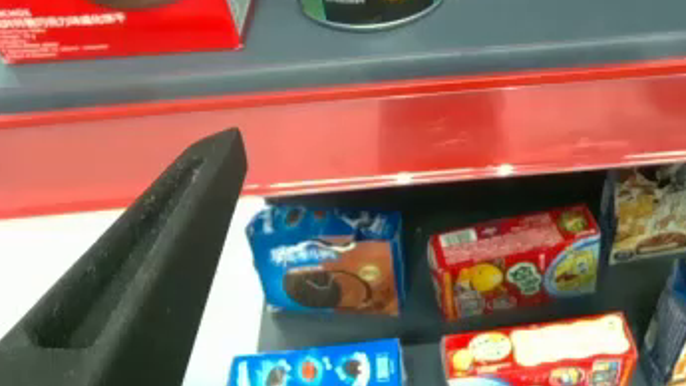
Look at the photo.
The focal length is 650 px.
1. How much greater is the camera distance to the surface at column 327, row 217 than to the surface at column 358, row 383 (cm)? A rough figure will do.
10 cm
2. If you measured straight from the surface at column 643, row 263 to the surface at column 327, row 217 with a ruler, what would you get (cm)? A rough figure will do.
32 cm
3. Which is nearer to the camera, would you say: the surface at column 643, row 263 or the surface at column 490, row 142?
The surface at column 490, row 142
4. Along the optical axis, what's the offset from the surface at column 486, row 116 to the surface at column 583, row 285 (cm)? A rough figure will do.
36 cm
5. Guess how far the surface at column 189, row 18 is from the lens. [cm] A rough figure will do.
26 cm
